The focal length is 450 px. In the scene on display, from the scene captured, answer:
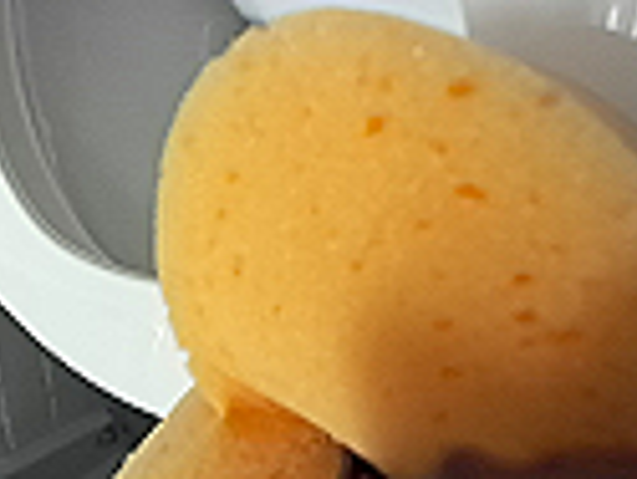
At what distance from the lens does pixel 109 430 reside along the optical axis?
95.8cm

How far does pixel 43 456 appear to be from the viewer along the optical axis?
83.2cm

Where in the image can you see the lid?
(38, 272)

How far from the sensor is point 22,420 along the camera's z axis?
81.5 cm

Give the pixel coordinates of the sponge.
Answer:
[440, 242]

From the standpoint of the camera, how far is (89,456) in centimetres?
92.8

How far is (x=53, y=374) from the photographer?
33.07 inches
